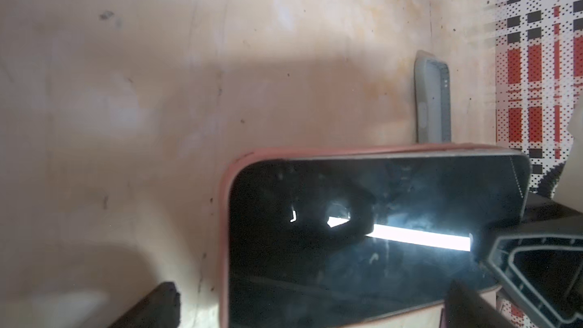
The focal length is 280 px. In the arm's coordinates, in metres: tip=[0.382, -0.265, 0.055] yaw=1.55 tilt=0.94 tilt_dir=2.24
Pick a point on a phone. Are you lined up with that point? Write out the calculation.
Phone: at (350, 230)
Spot straight below the gripper: (281, 288)
Offset right in the image ≈ 0.024 m
Offset up in the image ≈ 0.018 m
Image right, in the arm's axes = (cos(yaw), sin(yaw)) = (cos(1.55), sin(1.55)) = (0.021, 1.000)
Image up, in the arm's axes = (-sin(yaw), cos(yaw)) = (-1.000, 0.021)
Move = offset right * image right + offset up * image up = 0.024 * (0.021, 1.000) + 0.018 * (-1.000, 0.021) = (-0.017, 0.024) m
New position = tip + move = (0.382, -0.265) + (-0.017, 0.024) = (0.365, -0.241) m
Length of the move = sqrt((-0.017)^2 + 0.024^2) = 0.029 m
Lined up (within 0.02 m)? 0.029 >= 0.02, so no
